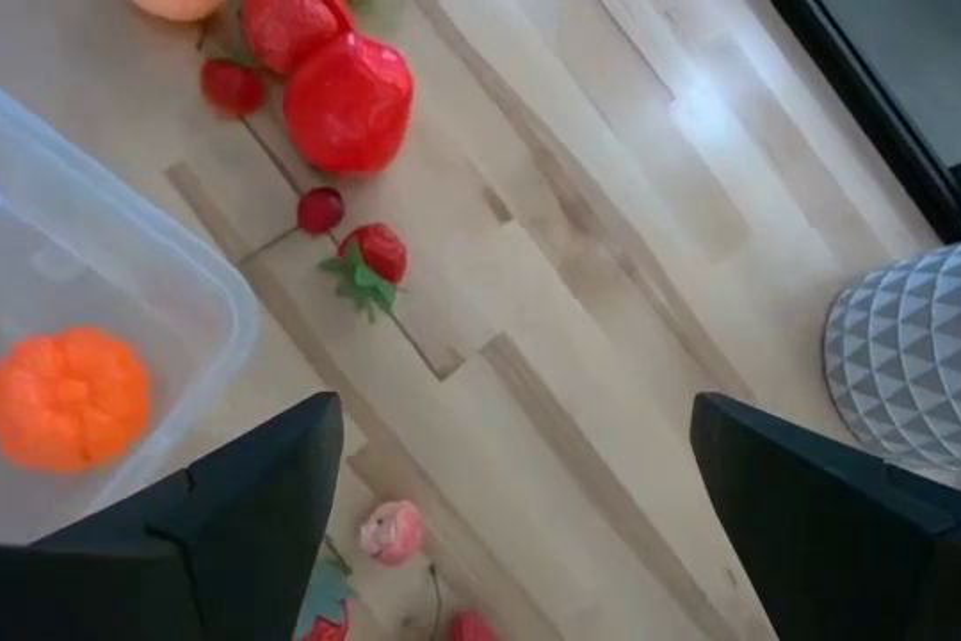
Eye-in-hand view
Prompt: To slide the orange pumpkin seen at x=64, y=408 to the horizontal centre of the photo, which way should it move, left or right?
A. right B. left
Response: A.

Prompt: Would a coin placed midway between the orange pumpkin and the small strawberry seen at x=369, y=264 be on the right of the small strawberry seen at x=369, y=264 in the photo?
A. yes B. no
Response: B.

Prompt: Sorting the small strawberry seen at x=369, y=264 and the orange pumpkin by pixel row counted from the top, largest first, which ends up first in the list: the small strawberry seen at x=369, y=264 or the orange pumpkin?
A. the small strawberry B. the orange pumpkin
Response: B.

